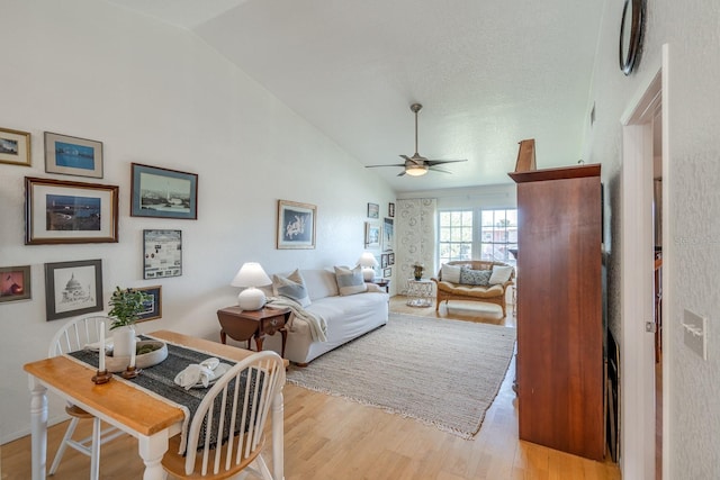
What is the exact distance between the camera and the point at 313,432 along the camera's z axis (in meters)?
2.25

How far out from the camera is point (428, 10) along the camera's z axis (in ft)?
8.70

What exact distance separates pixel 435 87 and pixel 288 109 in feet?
6.42

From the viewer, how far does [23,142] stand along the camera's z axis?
2152 mm

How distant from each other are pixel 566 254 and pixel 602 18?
199 cm

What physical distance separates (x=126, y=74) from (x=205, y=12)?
86 centimetres

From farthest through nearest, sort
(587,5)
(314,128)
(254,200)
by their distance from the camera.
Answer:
1. (314,128)
2. (254,200)
3. (587,5)

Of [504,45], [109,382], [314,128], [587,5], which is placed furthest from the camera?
[314,128]

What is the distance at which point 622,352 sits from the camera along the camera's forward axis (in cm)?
176

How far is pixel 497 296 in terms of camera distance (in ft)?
17.9

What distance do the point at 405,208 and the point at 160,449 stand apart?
6748 millimetres

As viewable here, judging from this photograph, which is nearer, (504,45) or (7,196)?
(7,196)

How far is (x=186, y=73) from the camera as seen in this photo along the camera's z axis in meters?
3.13

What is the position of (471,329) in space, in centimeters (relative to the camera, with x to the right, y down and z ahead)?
(162, 130, 466)

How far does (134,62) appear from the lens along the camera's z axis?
273cm

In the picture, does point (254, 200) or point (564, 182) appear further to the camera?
point (254, 200)

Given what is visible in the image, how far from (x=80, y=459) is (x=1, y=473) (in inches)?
15.6

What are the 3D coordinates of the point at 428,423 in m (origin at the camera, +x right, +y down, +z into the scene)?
(0.50, 1.34, 2.36)

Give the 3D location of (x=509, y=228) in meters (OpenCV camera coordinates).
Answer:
(3.02, -0.23, 6.55)

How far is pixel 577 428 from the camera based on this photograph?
2.01 meters

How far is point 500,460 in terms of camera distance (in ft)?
6.50

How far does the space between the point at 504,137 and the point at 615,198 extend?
9.33 feet

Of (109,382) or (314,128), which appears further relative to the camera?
(314,128)
